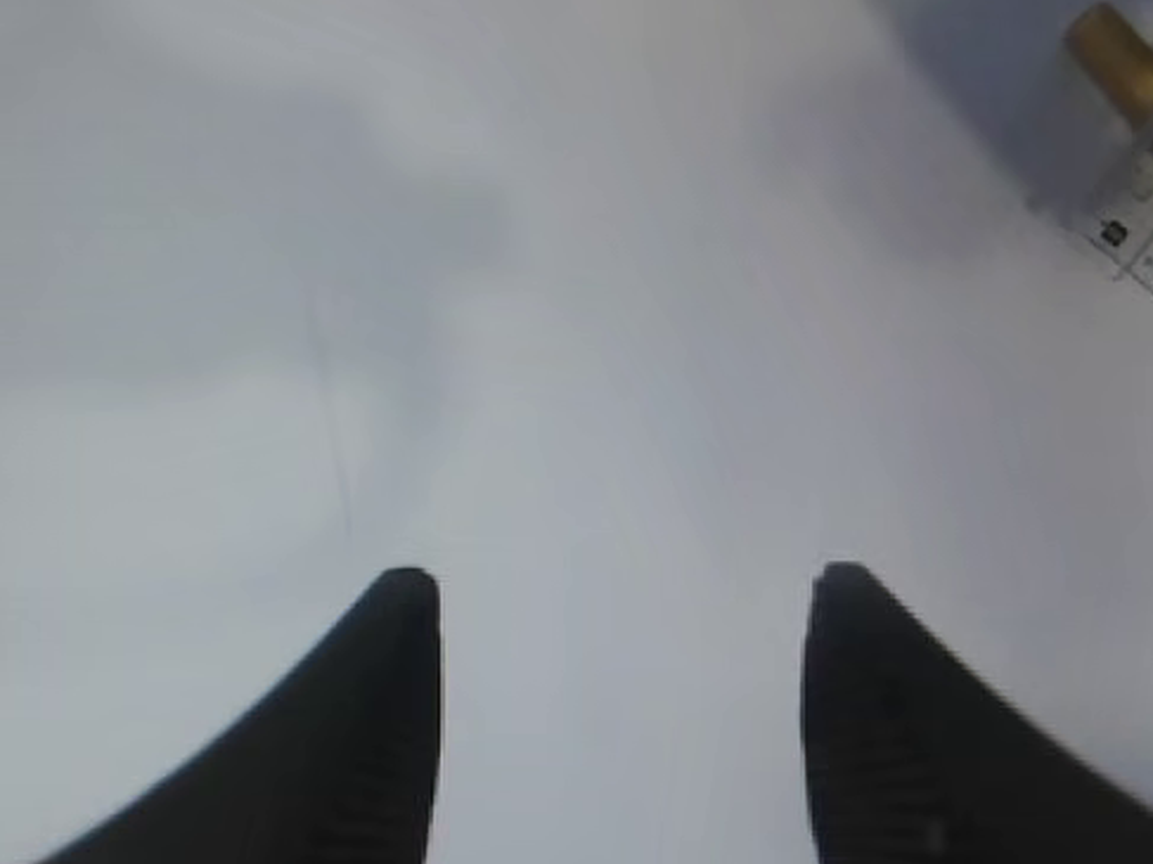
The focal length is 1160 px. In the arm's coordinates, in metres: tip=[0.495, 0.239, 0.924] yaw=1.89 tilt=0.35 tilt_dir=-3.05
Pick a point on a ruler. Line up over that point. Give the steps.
Ruler: at (1147, 214)
Spot straight below the gripper: (562, 458)
Offset right in the picture ≈ 0.136 m
Offset up in the picture ≈ 0.057 m
Picture right, in the arm's axes = (cos(yaw), sin(yaw)) = (cos(1.89), sin(1.89)) = (-0.314, 0.949)
Picture up, in the arm's axes = (-sin(yaw), cos(yaw)) = (-0.949, -0.314)
Move = offset right × picture right + offset up × picture up = 0.136 × (-0.314, 0.949) + 0.057 × (-0.949, -0.314) = (-0.097, 0.111) m
Goal = tip + move = (0.495, 0.239) + (-0.097, 0.111) = (0.398, 0.350) m
Distance to move = √((-0.097)² + 0.111²) = 0.147 m
Lined up to begin with (within 0.02 m)? 0.147 ≥ 0.02, so no
